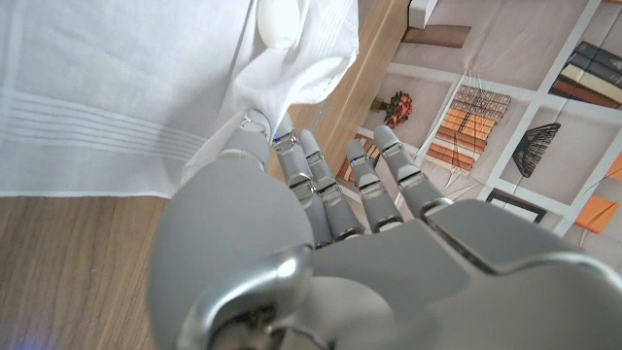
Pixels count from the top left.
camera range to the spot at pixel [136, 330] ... 28 centimetres
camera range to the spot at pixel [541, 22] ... 47 centimetres
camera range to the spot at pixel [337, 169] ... 66 centimetres
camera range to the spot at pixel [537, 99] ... 46 centimetres
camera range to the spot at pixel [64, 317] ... 20 centimetres
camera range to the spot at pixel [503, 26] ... 50 centimetres
